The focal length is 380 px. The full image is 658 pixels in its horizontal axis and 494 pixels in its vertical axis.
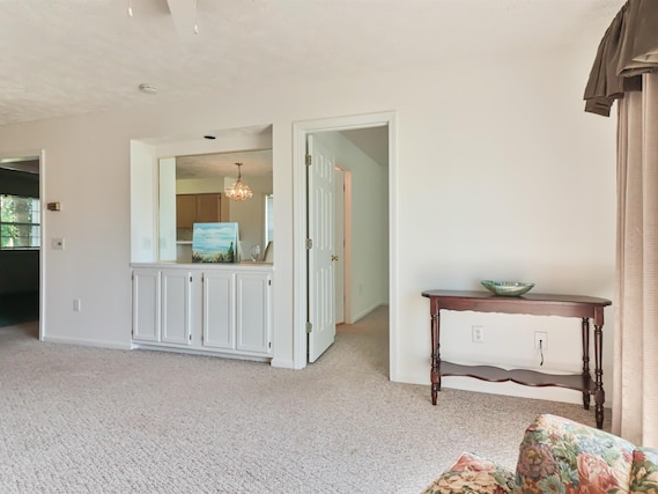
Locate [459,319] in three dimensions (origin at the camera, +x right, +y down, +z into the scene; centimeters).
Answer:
(96, 54, 278)

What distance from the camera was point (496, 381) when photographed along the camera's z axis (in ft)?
7.74

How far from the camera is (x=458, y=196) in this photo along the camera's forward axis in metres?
2.80

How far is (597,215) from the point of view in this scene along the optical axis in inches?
97.6

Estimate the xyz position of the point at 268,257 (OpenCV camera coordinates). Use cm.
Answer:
(-59, 10, 375)

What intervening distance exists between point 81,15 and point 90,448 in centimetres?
241

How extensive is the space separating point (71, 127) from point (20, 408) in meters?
2.90

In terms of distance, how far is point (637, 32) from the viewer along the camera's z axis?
1383mm

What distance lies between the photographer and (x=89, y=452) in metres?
1.96

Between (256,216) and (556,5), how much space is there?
2897 millimetres

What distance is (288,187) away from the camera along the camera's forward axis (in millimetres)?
3286

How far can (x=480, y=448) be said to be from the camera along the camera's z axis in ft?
6.52

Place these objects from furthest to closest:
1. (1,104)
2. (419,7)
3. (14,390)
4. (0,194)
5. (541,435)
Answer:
(0,194) → (1,104) → (14,390) → (419,7) → (541,435)

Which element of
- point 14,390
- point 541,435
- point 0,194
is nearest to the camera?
point 541,435

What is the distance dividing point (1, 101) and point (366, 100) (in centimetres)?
342

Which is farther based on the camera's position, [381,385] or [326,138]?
[326,138]

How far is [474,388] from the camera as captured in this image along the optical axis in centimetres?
276

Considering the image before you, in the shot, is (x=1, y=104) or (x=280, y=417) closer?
(x=280, y=417)

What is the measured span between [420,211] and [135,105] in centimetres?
294

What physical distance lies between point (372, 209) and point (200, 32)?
429 cm

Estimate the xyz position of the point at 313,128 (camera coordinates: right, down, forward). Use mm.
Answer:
(-124, -991, 3211)

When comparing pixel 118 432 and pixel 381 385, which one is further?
pixel 381 385

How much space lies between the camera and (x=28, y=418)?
2365 mm
